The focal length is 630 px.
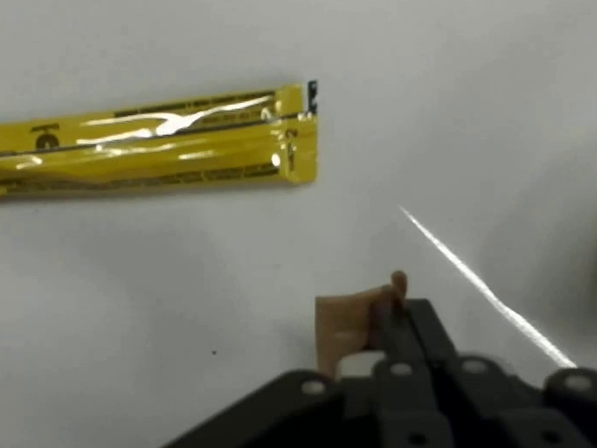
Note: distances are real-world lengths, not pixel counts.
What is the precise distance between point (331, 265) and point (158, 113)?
0.07 meters

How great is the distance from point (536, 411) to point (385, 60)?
114mm

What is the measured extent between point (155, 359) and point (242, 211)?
0.06m

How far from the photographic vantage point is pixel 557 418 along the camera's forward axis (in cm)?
10.3

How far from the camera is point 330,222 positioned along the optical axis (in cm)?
20.3

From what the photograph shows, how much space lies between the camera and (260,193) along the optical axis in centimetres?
19.4

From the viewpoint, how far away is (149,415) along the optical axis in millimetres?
218

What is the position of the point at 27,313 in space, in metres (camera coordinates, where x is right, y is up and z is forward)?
(-0.084, -0.028, 0.193)

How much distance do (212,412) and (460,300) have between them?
9.8cm

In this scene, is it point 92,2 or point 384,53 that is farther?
point 384,53

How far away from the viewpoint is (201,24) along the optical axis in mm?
172

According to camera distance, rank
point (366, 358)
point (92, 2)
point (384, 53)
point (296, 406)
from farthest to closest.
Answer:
point (384, 53)
point (92, 2)
point (366, 358)
point (296, 406)

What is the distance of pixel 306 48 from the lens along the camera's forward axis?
180 millimetres

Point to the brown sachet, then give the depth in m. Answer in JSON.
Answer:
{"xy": [340, 331], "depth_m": 0.172}

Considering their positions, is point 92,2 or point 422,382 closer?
point 422,382

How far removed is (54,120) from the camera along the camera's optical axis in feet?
0.56

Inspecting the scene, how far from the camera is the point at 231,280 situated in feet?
0.67

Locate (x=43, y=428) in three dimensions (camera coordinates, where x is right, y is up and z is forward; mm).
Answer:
(-87, -70, 211)
